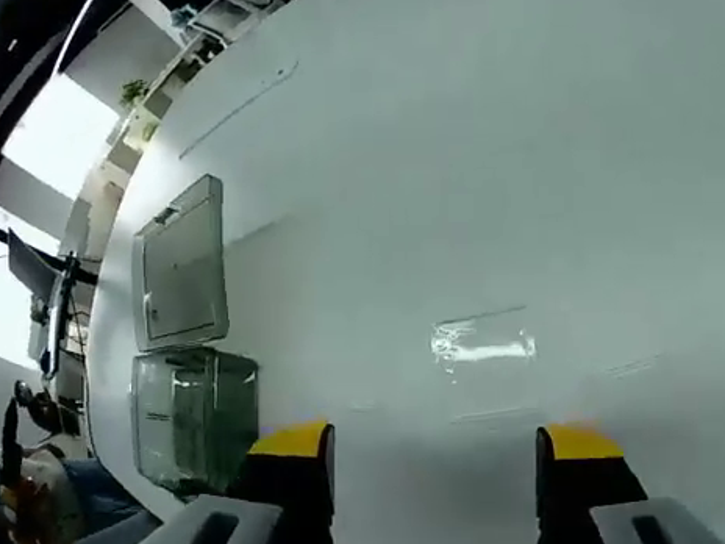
Q: Tell me how far into the scene the divider near (x=482, y=346) sits, measured from the camera.
a: 4 in b: 3 in c: 9 in d: 6 in
A: d
Q: How far off is the dual guide fixture near (x=191, y=415) from the divider near (x=482, y=346)?
a: 10 in b: 17 in
A: a
Q: What's the distance to the dual guide fixture near (x=191, y=415) from the camera position?
a: 7 in b: 10 in
A: b
Q: Estimate the distance between the camera and pixel (x=619, y=85). No need to be exact.
A: 6 in.
Q: Is pixel (x=408, y=182) further back in the scene than pixel (x=333, y=149)?
a: Yes b: No
A: b
Q: Compute the depth of pixel (x=300, y=269) in camera coordinates.
a: 3 in b: 15 in c: 9 in d: 5 in
A: c
Q: need distance pixel (x=619, y=85) to pixel (x=300, y=269)
a: 6 in b: 10 in
A: b
